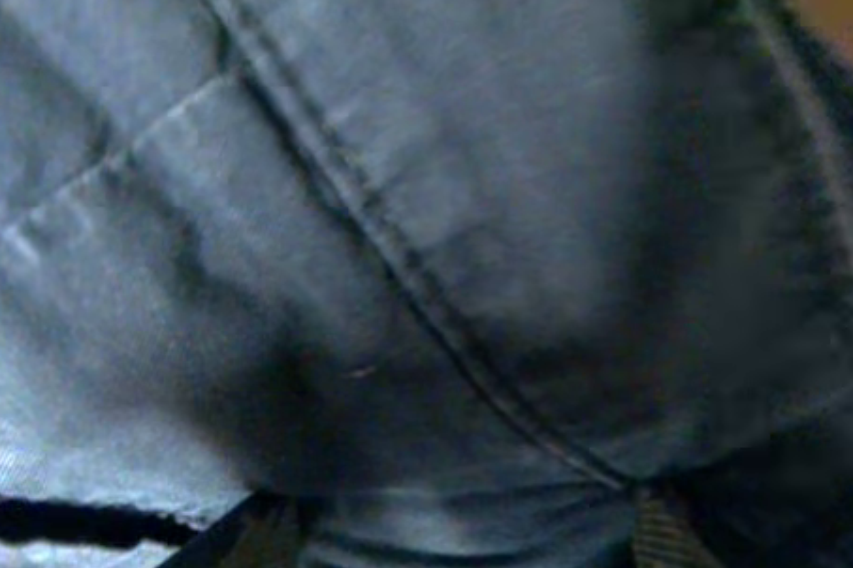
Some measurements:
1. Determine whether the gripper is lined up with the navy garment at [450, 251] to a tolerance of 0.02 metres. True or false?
False
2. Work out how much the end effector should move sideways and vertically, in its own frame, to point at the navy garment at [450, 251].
Left 0.001 metres / up 0.043 metres
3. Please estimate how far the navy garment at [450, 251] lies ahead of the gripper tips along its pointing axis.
~0.005 metres
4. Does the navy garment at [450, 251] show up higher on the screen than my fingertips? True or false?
True
